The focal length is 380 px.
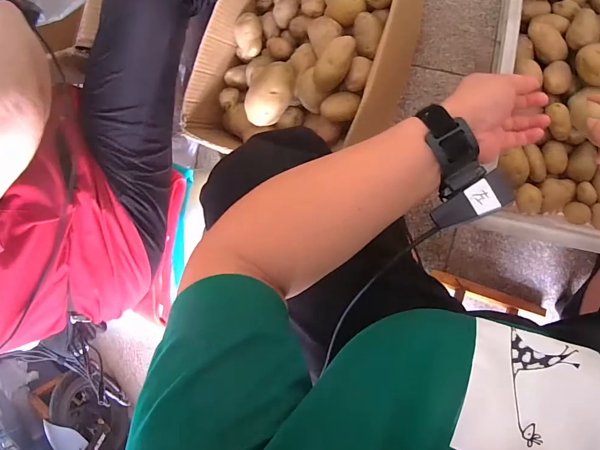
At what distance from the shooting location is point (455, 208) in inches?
10.90

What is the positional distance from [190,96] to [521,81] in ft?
1.723

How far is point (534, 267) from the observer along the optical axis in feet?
1.987

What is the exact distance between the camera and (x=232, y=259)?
10.86 inches

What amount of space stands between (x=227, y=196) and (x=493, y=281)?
1.743ft

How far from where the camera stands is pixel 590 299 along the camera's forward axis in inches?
18.70

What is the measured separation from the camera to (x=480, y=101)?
0.846ft

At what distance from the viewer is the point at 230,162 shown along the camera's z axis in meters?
0.366

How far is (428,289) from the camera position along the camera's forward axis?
41.0cm

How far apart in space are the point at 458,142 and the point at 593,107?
205 millimetres

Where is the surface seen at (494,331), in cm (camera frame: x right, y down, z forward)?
(14.9, 8.8, 25.8)

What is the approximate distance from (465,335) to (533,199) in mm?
256

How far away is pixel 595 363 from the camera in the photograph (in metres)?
0.215

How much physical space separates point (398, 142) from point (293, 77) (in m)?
0.346

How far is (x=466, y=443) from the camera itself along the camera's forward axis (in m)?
0.184

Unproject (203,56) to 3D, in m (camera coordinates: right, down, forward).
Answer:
(-0.180, -0.284, 0.590)

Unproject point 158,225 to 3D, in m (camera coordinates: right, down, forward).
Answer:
(-0.221, 0.002, 0.552)
